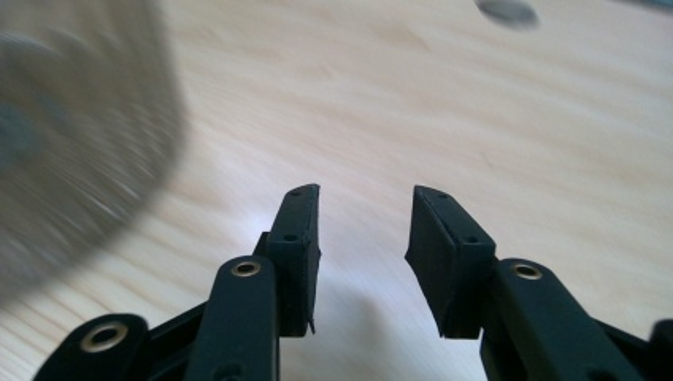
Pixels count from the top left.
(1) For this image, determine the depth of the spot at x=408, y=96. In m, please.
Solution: 0.200m
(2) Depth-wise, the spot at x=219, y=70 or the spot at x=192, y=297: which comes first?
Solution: the spot at x=192, y=297
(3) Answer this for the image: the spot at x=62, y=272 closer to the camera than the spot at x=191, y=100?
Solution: yes
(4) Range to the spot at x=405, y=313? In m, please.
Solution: 0.127m
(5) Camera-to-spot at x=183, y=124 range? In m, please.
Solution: 0.171m
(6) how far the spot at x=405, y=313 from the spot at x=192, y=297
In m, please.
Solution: 0.077m
